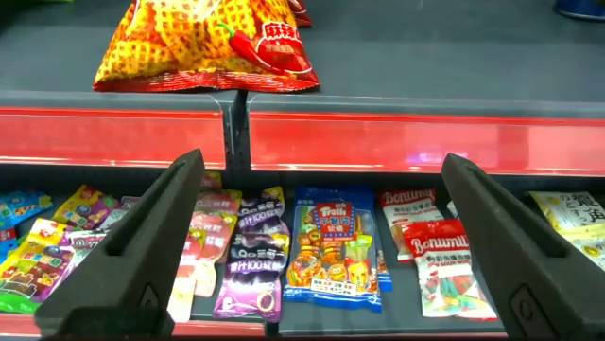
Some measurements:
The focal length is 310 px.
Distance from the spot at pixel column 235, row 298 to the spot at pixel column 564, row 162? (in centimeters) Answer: 47.4 cm
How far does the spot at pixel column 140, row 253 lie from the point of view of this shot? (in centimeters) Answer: 7.6 cm
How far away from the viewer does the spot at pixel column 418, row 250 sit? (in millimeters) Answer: 569 mm
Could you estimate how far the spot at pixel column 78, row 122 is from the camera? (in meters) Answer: 0.211 m
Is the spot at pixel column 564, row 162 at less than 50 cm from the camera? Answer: Yep
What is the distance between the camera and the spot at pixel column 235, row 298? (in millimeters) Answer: 517 mm
